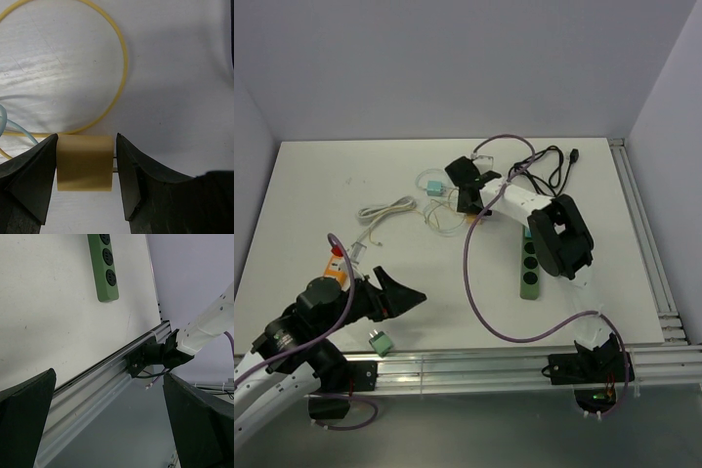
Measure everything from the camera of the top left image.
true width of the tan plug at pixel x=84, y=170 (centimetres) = 3.7
